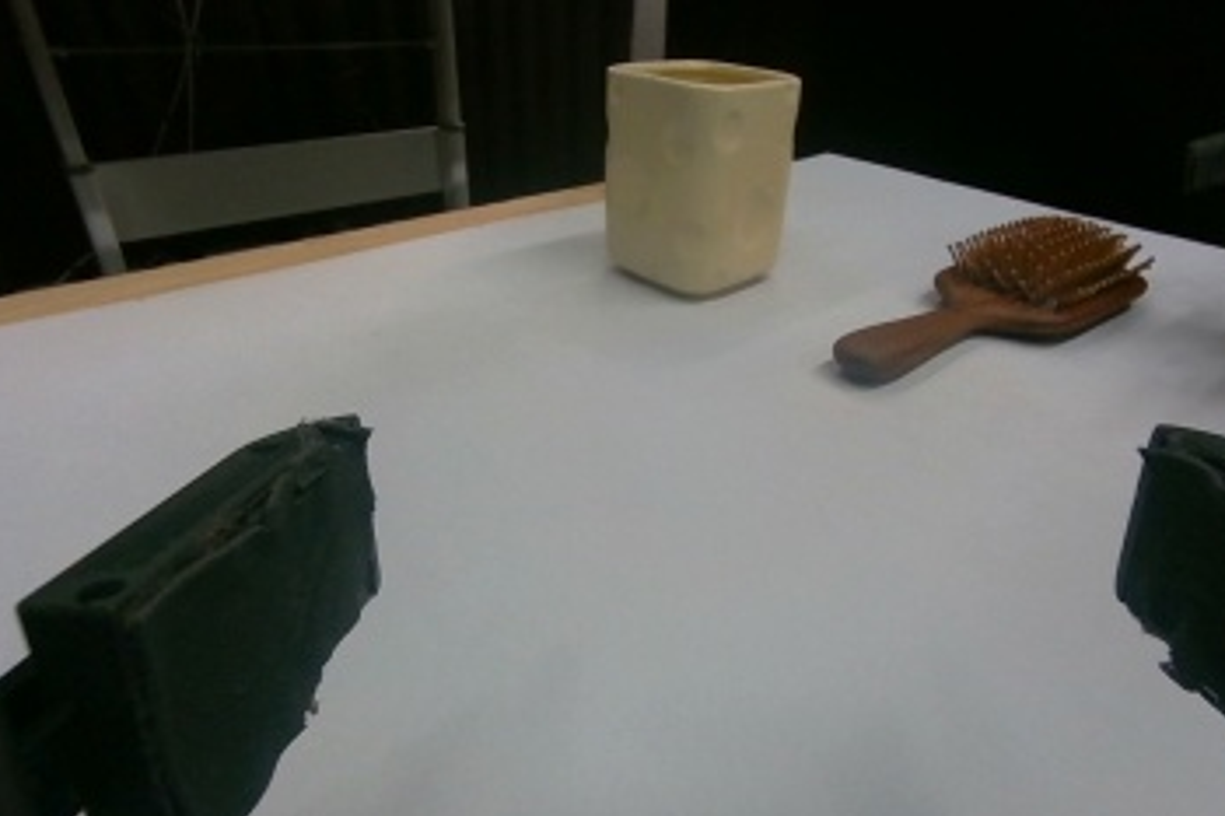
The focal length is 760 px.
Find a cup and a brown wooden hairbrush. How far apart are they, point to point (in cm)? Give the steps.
Cup: at (705, 113), depth ≈ 36.1 cm
Brown wooden hairbrush: at (1044, 274), depth ≈ 41.0 cm
Gap in the image plane ≈ 19.7 cm
Depth gap = 41.0 − 36.1 = 4.9 cm
Distance = √(gap in the image plane² + depth gap²) = √(19.7² + 4.9²) = 20.3 cm
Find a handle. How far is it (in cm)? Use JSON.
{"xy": [880, 351], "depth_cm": 34.2}
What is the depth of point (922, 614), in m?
0.226
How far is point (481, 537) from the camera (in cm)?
24.3
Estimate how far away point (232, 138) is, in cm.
181.7
